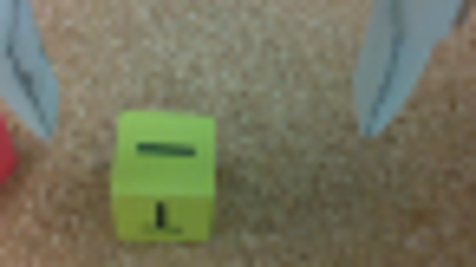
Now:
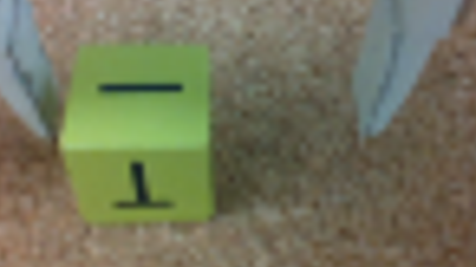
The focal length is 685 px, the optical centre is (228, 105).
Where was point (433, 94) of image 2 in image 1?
[377, 151]
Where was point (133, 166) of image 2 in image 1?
[158, 205]
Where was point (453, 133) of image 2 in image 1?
[389, 183]
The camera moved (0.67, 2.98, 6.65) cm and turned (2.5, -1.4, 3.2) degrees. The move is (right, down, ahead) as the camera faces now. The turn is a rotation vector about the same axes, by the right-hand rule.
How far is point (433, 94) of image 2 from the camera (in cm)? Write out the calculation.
Same point in image 1: (377, 151)
Lens distortion: small
Without the rotation = (377, 151) rotated by (-2.5, 1.4, -3.2) degrees = (398, 173)
Parallax in y = 173 - 94 = 79 px
Pixels from centre = 173 - 105 = 68 px
Depth = (focal length · move down - pixels from centre · move ahead) / parallax = (685 · 2.98 - 68 · 6.65) / 79 = (2041.3 - 452.2) / 79 = 1589.1 / 79 = 20.1 cm
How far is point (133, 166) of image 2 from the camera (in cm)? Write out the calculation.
Same point in image 1: (158, 205)
Lens distortion: small
Without the rotation = (158, 205) rotated by (-2.5, 1.4, -3.2) degrees = (181, 239)
Parallax in y = 239 - 166 = 73 px
Pixels from centre = 239 - 105 = 134 px
Depth = (focal length · move down - pixels from centre · move ahead) / parallax = (685 · 2.98 - 134 · 6.65) / 73 = (2041.3 - 891.1) / 73 = 1150.2 / 73 = 15.8 cm
